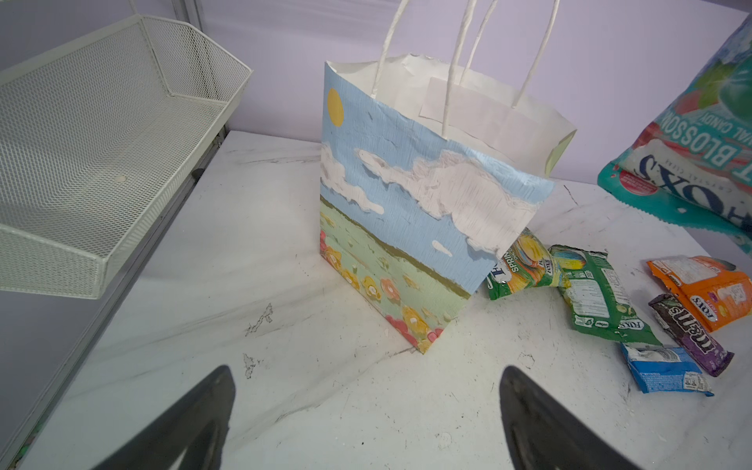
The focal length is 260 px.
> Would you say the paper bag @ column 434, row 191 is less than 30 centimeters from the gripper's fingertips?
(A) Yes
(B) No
A
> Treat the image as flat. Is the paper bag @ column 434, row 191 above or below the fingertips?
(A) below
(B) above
B
